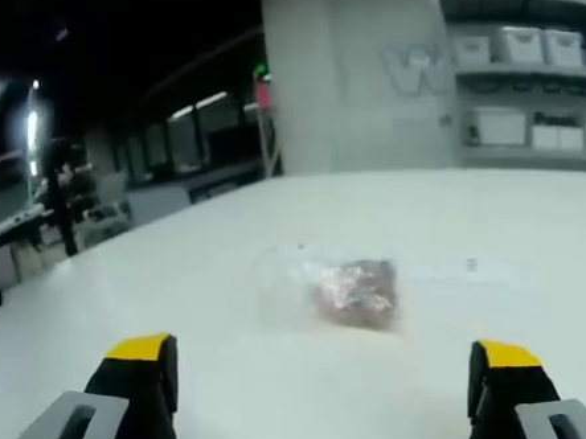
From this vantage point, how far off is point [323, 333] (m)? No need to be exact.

0.20 meters

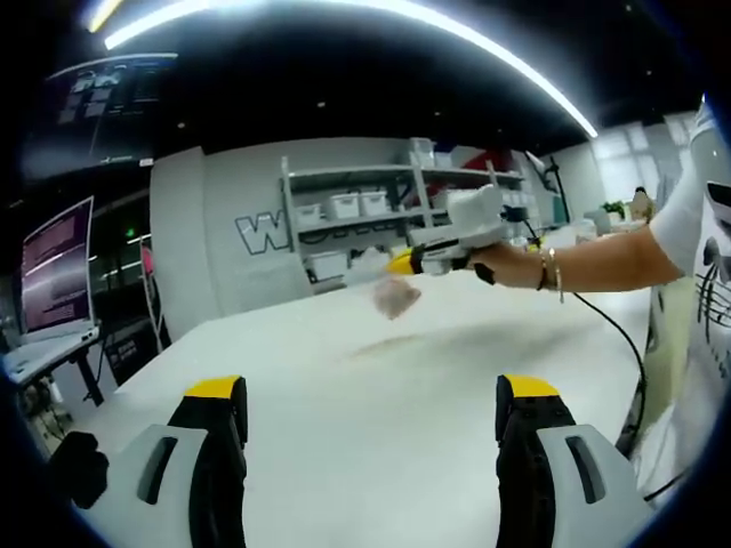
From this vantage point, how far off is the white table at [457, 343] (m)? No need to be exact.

0.34 meters

